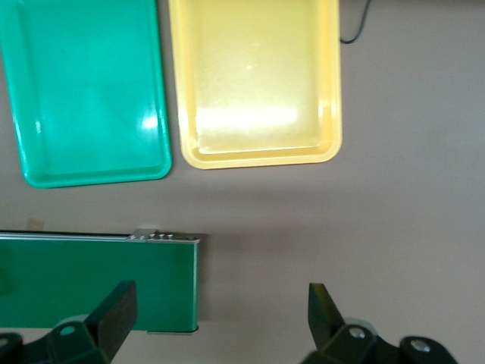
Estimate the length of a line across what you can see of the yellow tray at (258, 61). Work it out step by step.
Physical span ~ 26.6 cm
Edges: (176, 84), (340, 81)
Apparent span = sqrt((340 - 176)**2 + (84 - 81)**2) = 164 px
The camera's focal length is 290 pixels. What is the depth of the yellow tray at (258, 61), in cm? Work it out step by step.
Depth = focal length * physical span / apparent span = 290 * 26.6 / 164 = 47.0 cm
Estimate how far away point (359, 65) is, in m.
0.497
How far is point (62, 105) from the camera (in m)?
0.500
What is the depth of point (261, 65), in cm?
49.5
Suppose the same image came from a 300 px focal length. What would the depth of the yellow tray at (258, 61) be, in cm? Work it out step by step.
Depth = focal length * physical span / apparent span = 300 * 26.6 / 164 = 48.7 cm
